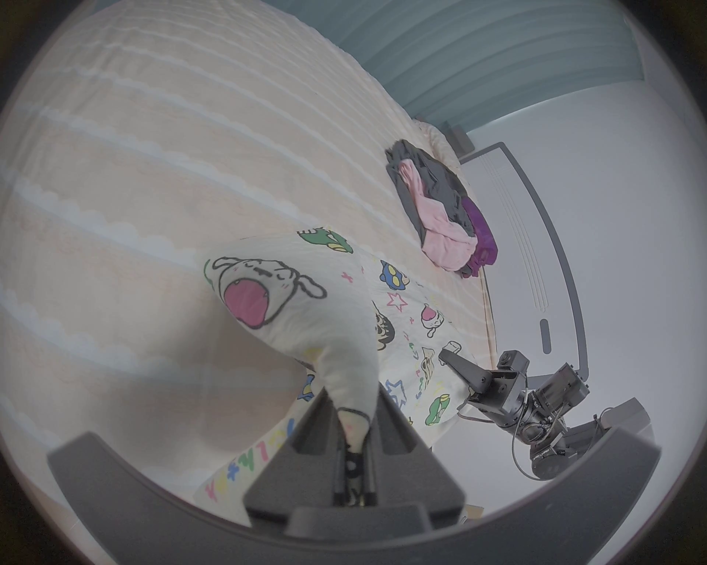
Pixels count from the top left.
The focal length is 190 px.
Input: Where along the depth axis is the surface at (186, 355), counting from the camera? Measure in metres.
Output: The camera is 0.095 metres from the surface at (186, 355).
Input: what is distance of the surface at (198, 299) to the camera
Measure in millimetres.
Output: About 109 millimetres from the camera.
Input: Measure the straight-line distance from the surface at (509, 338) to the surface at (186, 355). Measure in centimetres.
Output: Straight line: 107.7 centimetres.
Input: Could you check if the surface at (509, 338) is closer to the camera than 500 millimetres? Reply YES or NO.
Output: NO.
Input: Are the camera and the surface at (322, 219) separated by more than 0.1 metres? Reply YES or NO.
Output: YES.
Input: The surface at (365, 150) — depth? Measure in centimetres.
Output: 32.9 centimetres, roughly.
